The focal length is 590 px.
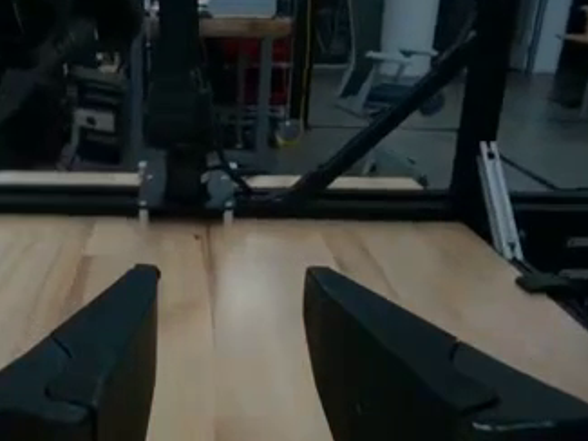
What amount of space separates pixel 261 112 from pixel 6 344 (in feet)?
10.177

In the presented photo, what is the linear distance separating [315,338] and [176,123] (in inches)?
24.56

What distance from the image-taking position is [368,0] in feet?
14.911

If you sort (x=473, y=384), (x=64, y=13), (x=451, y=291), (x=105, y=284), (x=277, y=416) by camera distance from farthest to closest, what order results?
(x=451, y=291) > (x=105, y=284) > (x=277, y=416) > (x=64, y=13) > (x=473, y=384)

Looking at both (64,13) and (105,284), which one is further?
(105,284)

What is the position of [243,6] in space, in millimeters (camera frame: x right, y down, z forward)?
(-255, -1071, 2887)

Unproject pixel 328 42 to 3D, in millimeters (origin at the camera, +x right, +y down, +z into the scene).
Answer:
(260, -1431, 4763)

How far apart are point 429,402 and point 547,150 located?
4561 mm

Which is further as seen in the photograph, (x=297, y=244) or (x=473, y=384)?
(x=297, y=244)

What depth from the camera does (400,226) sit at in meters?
0.793

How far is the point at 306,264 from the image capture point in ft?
2.154

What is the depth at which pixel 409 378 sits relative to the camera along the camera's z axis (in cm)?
7.2

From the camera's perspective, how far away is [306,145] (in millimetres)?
3947

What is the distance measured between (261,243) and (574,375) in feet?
1.098

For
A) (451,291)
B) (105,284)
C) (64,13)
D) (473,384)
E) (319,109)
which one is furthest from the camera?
(319,109)

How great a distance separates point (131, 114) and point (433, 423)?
0.995 feet

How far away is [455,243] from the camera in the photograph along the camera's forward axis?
2.505 feet

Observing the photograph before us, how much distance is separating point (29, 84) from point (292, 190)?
0.513m

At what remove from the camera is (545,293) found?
0.652 m

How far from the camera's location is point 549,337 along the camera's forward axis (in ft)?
1.863

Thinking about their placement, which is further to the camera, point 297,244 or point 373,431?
point 297,244

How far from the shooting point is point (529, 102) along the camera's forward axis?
551.7cm

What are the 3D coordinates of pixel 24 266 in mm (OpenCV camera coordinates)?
(-285, 50, 584)
